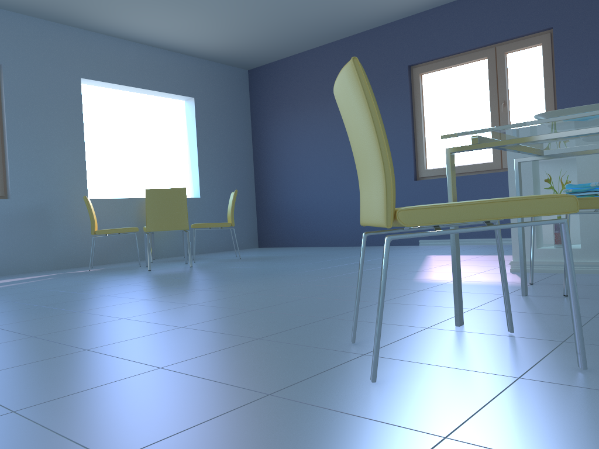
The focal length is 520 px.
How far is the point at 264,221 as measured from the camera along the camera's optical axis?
721 centimetres

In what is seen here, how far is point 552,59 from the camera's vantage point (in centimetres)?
477

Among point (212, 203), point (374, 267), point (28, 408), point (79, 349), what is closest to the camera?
point (28, 408)

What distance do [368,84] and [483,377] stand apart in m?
0.67

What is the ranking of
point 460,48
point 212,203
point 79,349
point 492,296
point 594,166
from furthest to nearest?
point 212,203 → point 460,48 → point 594,166 → point 492,296 → point 79,349

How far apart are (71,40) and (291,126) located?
9.00 ft

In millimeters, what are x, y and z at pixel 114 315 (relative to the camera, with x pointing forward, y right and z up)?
(2182, -776, -385)

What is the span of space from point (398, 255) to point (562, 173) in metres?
1.76

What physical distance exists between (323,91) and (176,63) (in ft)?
6.02

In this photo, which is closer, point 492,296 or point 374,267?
point 492,296

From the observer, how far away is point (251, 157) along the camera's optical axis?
727cm

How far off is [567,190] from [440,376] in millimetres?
1422

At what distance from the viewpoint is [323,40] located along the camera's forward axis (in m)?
6.23

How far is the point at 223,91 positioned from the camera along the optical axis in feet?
22.7

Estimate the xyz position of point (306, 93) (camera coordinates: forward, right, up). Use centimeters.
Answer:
(661, 9, 167)

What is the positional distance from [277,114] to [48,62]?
112 inches

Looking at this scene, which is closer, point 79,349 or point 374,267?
point 79,349

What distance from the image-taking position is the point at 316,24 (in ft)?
18.7

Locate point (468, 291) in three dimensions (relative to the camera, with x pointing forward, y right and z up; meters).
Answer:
(2.29, 0.75, -0.30)

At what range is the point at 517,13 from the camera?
490 centimetres

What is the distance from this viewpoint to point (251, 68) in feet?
23.7

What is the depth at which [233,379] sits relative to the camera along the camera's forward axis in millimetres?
1194

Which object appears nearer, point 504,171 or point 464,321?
point 464,321
